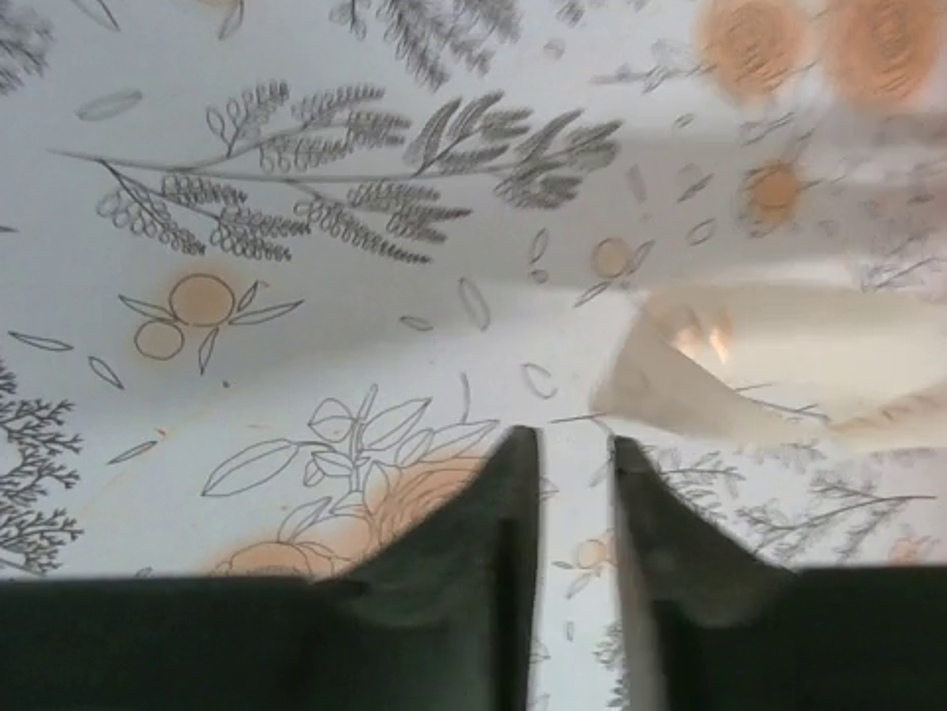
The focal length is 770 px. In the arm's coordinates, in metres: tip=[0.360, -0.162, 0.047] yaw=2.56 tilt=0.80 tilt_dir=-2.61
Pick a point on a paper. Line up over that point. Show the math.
Paper: at (904, 373)
Going straight down, the gripper lands at: (510, 405)
Error right in the picture ≈ 0.113 m
Error up in the picture ≈ 0.001 m
Picture right, in the arm's axes = (cos(yaw), sin(yaw)) = (cos(2.56), sin(2.56)) = (-0.836, 0.549)
Picture up, in the arm's axes = (-sin(yaw), cos(yaw)) = (-0.549, -0.836)
Move = error right × picture right + error up × picture up = 0.113 × (-0.836, 0.549) + 0.001 × (-0.549, -0.836) = (-0.095, 0.061) m
Goal = tip + move = (0.360, -0.162) + (-0.095, 0.061) = (0.265, -0.101) m
Distance to move = √((-0.095)² + 0.061²) = 0.113 m
Lined up before moving (within 0.02 m)? 0.113 ≥ 0.02, so no
